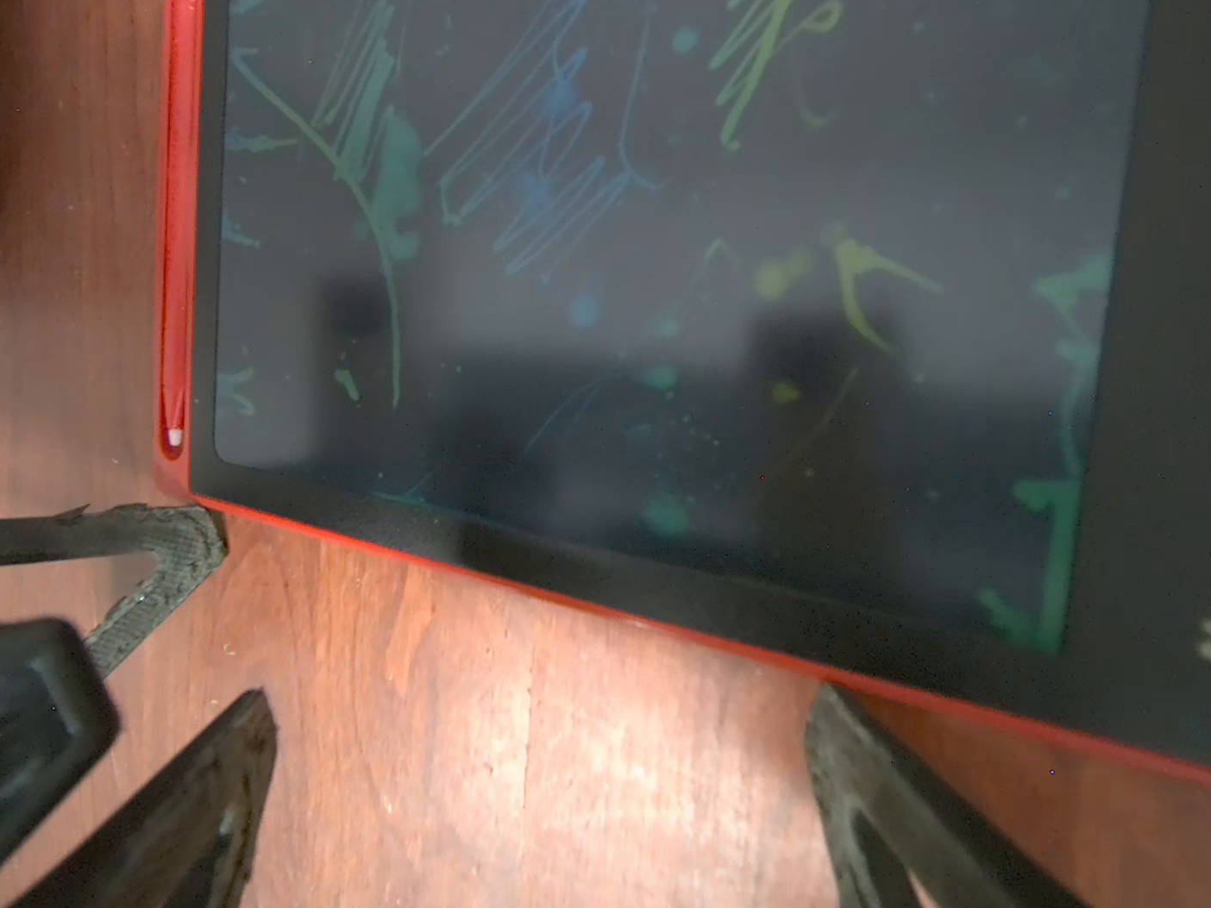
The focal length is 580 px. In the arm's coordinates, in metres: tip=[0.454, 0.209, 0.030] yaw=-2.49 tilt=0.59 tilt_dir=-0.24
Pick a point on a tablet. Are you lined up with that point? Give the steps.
Tablet: at (787, 271)
Going straight down, the gripper lands at: (588, 681)
Gap right in the image ≈ 0.034 m
Gap up in the image ≈ 0.070 m
Image right, in the arm's axes = (cos(yaw), sin(yaw)) = (cos(-2.49), sin(-2.49)) = (-0.795, -0.606)
Image up, in the arm's axes = (-sin(yaw), cos(yaw)) = (0.606, -0.795)
Move = gap right × image right + gap up × image up = 0.034 × (-0.795, -0.606) + 0.070 × (0.606, -0.795) = (0.015, -0.076) m
Target = tip + move = (0.454, 0.209) + (0.015, -0.076) = (0.469, 0.133) m
Distance to move = √(0.015² + (-0.076)²) = 0.077 m
Lined up (within 0.02 m)? 0.077 ≥ 0.02, so no
